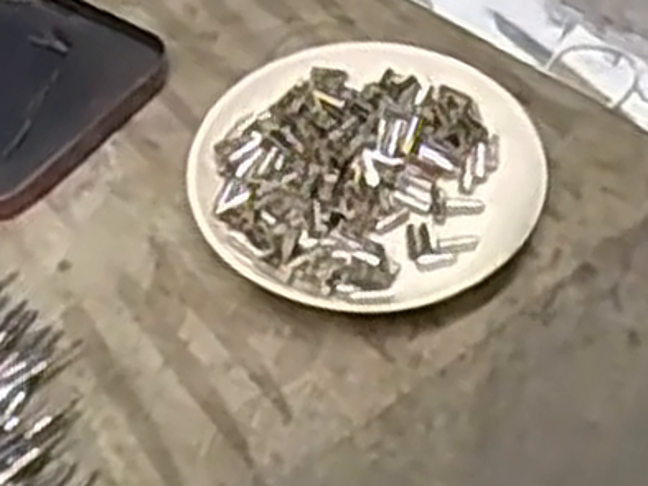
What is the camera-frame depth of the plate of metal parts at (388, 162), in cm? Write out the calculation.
Edge pixels: (186, 178), (548, 178)
Physical size parallel to the image plane ≈ 12.7 cm
Apparent size = 548 - 186 = 362 px
Focal length ≈ 1320 px
Distance = focal length × physical size / apparent size = 1320 × 12.7 / 362 = 46.3 cm
